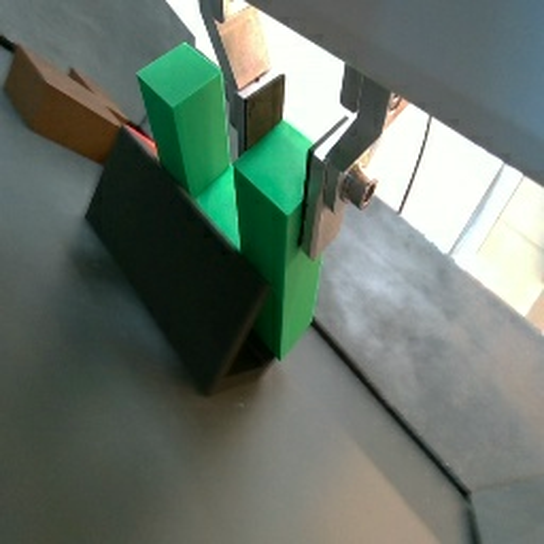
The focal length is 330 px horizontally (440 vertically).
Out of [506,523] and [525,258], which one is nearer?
[506,523]

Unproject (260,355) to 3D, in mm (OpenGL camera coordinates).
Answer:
(-3, -36, -197)

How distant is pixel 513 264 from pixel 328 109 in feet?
1.855

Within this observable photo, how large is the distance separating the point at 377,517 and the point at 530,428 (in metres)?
0.258

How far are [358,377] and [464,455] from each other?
0.109 meters

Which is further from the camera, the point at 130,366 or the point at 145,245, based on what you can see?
the point at 145,245

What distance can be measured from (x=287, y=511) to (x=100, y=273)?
122 millimetres

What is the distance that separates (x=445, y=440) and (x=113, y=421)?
1.036 feet

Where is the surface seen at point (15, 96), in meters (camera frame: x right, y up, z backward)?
(-0.192, 0.103, -0.254)

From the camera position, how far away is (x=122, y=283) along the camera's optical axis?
17.5 cm

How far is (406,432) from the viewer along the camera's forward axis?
1.059 ft

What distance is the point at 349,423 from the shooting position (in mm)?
244

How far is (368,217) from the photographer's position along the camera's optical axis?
45.7cm

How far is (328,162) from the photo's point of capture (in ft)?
0.351

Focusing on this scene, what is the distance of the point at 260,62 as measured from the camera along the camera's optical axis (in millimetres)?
128

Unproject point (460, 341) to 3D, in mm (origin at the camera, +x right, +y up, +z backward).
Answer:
(219, -57, -373)

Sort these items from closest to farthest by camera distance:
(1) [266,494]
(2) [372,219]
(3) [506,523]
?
1. (1) [266,494]
2. (3) [506,523]
3. (2) [372,219]

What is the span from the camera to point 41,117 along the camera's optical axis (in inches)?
9.50

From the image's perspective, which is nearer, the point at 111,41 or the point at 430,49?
the point at 430,49

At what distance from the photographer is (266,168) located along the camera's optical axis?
13.1cm

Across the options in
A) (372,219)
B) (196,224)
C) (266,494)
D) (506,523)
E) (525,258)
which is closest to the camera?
(266,494)

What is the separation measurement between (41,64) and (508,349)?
1.642 ft

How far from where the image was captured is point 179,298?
0.539 ft
